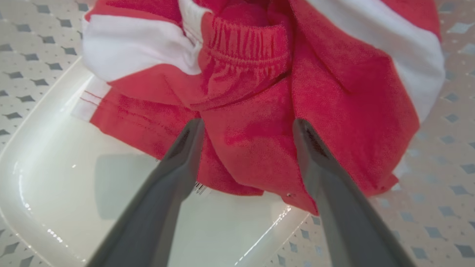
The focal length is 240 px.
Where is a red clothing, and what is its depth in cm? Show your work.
Location: (258, 87)
Endpoints: (95, 77), (444, 77)
Size in the image = 444 - 95 = 349 px
Real size ≈ 17.1 cm
Distance = focal length · real size / size in the image = 240 · 17.1 / 349 = 11.8 cm
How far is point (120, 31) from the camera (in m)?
0.127
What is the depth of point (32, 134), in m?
0.153
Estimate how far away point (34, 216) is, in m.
0.152
